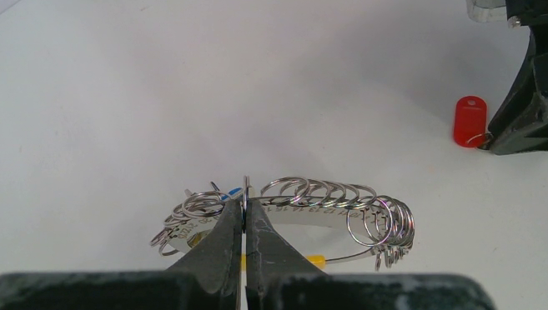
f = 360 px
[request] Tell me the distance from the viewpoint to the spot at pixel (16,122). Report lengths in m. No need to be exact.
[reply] Approximately 0.40 m
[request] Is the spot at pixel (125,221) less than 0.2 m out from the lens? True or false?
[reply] False
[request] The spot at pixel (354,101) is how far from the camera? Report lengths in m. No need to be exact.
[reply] Approximately 0.33 m
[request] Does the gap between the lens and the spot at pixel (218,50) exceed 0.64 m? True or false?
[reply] False
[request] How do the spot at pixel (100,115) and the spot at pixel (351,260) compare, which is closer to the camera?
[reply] The spot at pixel (351,260)
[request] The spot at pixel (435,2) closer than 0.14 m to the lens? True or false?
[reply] False
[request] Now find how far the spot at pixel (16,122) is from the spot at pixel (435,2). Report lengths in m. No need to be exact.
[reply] Approximately 0.47 m
